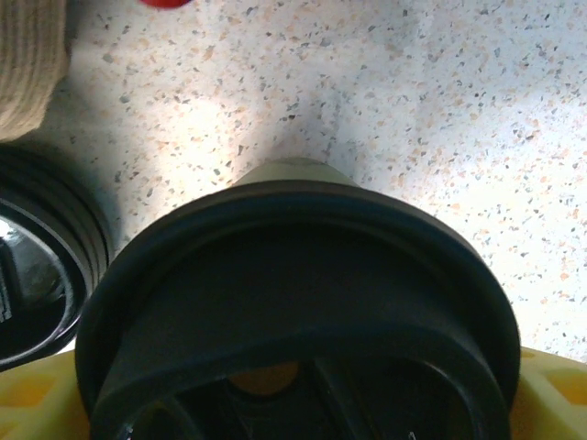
Operator: Tell me if point (302,352) is beyond 10 cm from the camera. Answer yes or no.
Robot: No.
Operator: From the camera's point of view, which is nearer: point (204,405) or point (509,40)?
Robot: point (204,405)
Operator: Point (22,107) and point (304,49): which one is nearer to the camera?
Robot: point (22,107)
Operator: Less than 7.8 cm from the camera: is that where point (421,103) is? Answer yes or no.
Robot: No.
Operator: Tell me how far into the scene point (415,138) sits, measured from the camera. In centimeters, please. A rough figure will do.
Robot: 17
Operator: How far is point (421,103) away from point (302,352) (centimeters)? A rough figure will do.
Robot: 15
Operator: Quick check: how far is point (204,405) from point (415,138) (centimeters)? A rough figure will do.
Robot: 15
Operator: How distant is point (22,107) from point (304,49) (centimeters)? A rough figure will do.
Robot: 11
